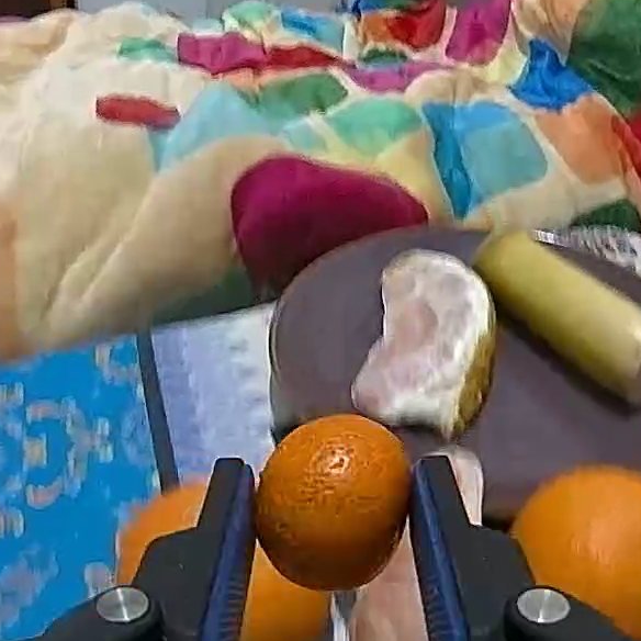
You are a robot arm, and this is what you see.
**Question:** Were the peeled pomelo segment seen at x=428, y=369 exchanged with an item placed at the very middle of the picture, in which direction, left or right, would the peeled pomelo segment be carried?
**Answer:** left

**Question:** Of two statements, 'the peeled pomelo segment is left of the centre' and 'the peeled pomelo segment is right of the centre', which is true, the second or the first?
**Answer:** the second

